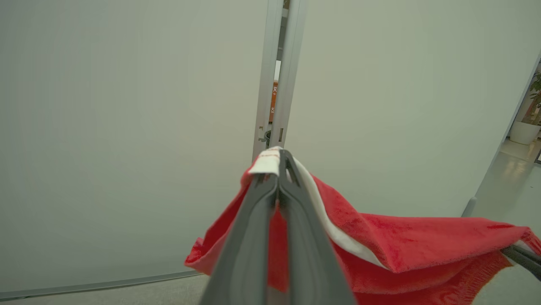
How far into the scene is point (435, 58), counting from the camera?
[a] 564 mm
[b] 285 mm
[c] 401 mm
a
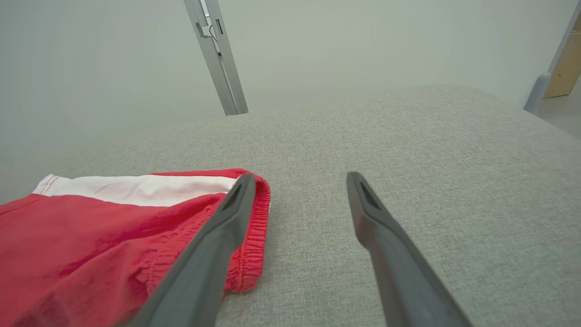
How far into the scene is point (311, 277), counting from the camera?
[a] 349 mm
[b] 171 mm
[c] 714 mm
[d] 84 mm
b
